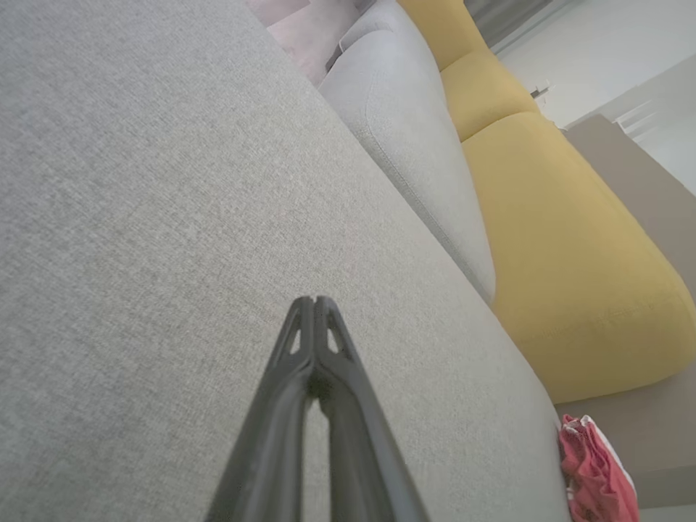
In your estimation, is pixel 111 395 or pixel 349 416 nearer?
pixel 349 416

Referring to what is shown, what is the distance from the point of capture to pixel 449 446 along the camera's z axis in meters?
0.267

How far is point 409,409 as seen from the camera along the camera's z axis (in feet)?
0.798

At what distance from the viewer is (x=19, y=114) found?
123mm

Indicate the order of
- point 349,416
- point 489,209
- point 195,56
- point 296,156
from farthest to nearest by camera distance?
point 489,209 → point 296,156 → point 195,56 → point 349,416

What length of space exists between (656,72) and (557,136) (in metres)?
0.788

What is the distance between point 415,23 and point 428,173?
237.8 centimetres

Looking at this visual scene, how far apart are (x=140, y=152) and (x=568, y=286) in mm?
926

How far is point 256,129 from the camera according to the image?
24.1 centimetres

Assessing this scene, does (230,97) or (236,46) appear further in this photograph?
(236,46)

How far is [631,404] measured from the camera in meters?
0.876

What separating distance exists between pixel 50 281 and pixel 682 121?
2305 millimetres

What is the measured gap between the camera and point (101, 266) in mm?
125

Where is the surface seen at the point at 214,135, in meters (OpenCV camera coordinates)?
(-0.078, -0.074, 0.204)

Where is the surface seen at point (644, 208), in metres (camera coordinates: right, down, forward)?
(0.991, -0.175, 1.256)

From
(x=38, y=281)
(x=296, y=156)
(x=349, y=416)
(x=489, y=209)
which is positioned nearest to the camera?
(x=349, y=416)

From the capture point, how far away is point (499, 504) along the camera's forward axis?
0.298m

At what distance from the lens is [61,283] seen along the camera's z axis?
0.113 meters

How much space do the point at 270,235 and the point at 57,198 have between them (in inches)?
4.13

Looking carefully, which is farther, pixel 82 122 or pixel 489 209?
pixel 489 209

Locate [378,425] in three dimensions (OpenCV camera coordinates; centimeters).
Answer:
(0.5, 3.0, 6.4)

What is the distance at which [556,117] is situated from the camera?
1.938m

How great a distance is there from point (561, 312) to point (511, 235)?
1.047 feet
